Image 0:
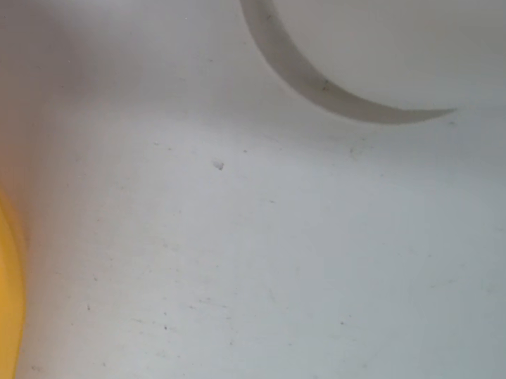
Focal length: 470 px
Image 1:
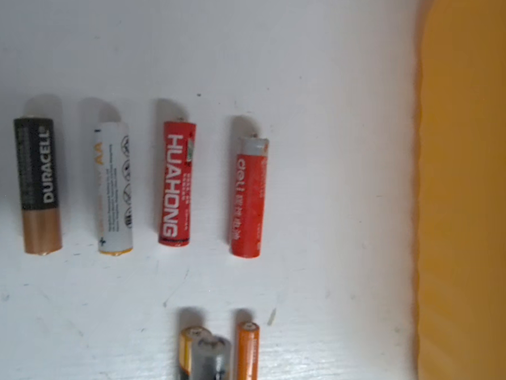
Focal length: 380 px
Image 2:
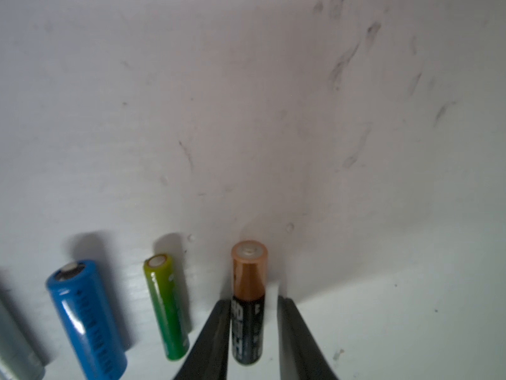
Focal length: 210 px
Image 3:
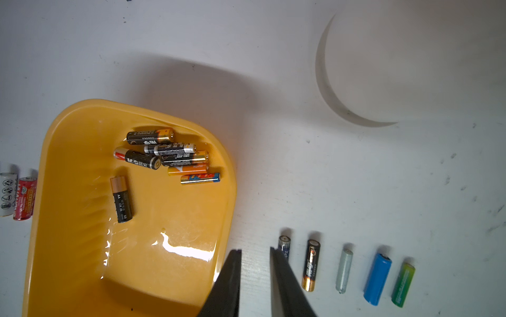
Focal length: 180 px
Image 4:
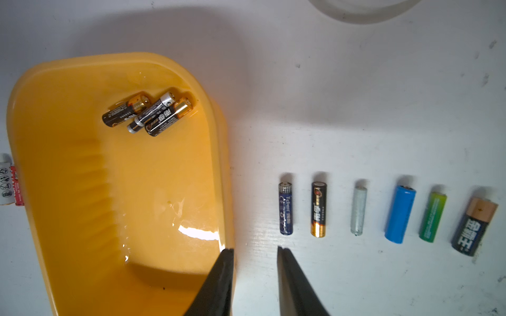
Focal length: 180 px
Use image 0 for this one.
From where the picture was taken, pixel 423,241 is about 22.7 cm away.
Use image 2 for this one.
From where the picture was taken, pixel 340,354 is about 11.2 cm away.
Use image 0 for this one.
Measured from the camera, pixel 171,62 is 19.4 cm away.
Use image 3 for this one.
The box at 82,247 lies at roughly 19.0 cm from the camera.
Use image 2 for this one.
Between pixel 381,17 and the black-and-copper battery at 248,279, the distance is 9.1 cm.
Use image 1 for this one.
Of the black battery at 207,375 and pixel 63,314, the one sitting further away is pixel 63,314.
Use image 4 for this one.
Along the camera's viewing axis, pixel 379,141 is 16.2 cm out.
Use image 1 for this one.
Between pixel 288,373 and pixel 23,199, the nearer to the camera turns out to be pixel 23,199.
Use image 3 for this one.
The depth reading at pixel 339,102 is 19.1 cm.
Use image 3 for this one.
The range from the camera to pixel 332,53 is 18.7 cm.
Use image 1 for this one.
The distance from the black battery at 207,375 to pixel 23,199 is 9.5 cm.
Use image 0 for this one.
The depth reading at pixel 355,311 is 21.9 cm.
